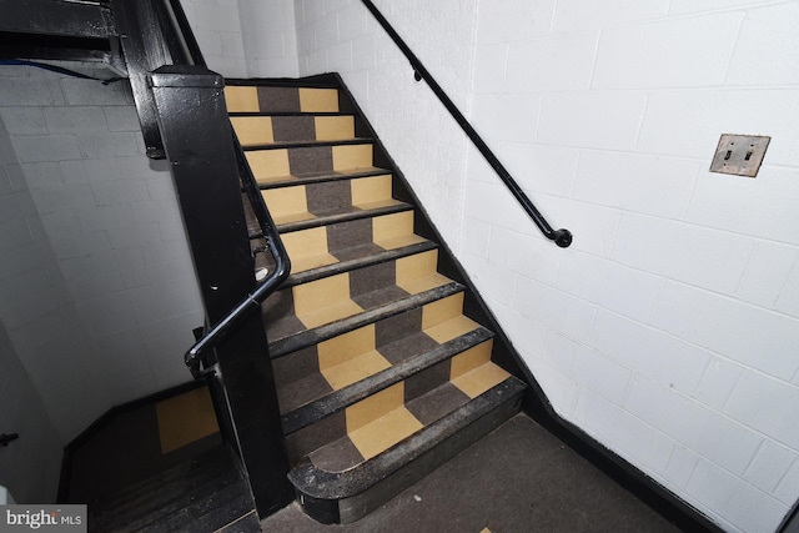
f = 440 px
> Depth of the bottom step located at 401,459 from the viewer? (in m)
~1.64 metres
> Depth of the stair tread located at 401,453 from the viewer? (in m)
~1.66 metres
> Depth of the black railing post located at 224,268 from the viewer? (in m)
~1.24 metres
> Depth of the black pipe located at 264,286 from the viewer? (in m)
~1.22 metres
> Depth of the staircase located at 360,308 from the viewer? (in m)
~2.02 metres
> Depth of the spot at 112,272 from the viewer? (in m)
~2.59 metres
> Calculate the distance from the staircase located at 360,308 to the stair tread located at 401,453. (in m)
~0.65 metres
